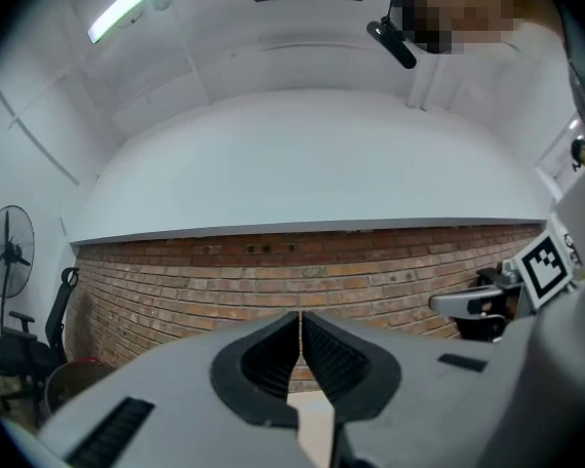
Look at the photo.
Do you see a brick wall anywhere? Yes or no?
Yes
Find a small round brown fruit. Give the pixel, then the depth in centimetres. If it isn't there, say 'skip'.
skip
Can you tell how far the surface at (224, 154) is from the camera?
84.1 centimetres
